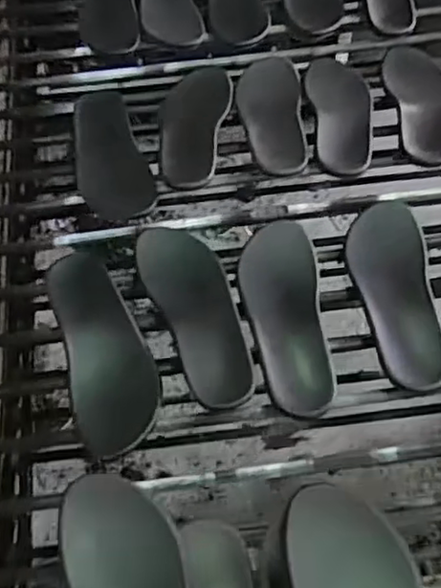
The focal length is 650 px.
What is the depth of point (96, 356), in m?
0.702
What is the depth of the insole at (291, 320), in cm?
71.6
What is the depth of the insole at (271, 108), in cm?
90.7
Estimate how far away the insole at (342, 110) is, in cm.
89.7
